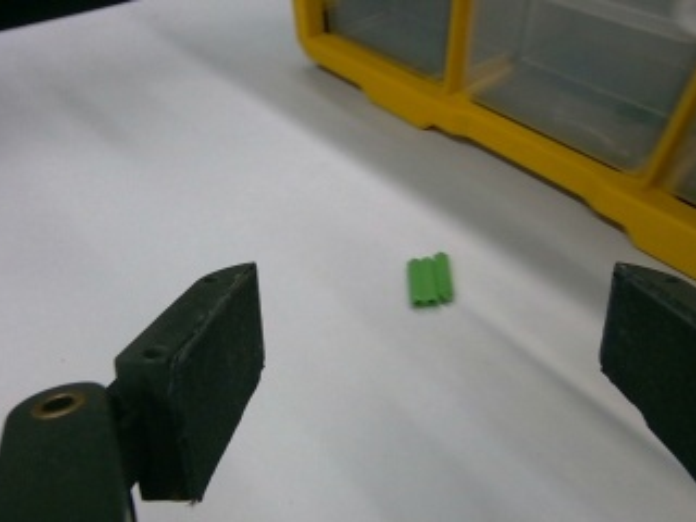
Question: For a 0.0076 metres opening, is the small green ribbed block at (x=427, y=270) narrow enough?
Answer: no

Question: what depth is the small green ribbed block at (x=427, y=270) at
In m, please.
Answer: The depth is 0.212 metres.

